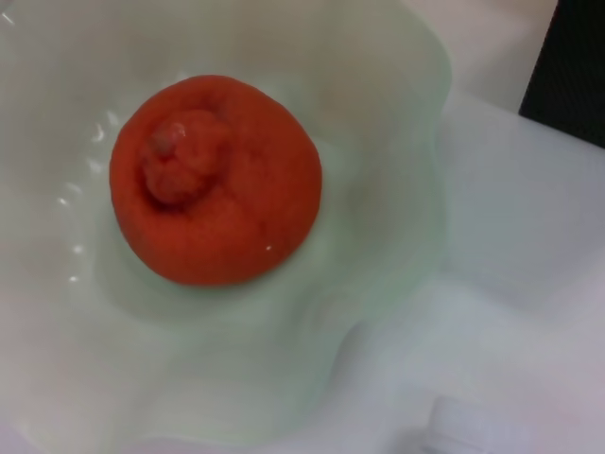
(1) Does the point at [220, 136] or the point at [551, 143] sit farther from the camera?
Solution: The point at [551, 143].
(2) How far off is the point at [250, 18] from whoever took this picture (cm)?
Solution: About 25.6cm.
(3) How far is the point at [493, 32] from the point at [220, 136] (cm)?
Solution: About 14.7cm.
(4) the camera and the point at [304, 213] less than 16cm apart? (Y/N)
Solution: N.
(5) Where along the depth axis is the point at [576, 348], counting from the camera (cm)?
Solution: About 21.8cm.
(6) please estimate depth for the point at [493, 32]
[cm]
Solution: About 26.7cm.
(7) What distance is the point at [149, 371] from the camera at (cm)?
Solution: About 23.2cm.
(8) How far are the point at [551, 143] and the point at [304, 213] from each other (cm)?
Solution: About 10.9cm.
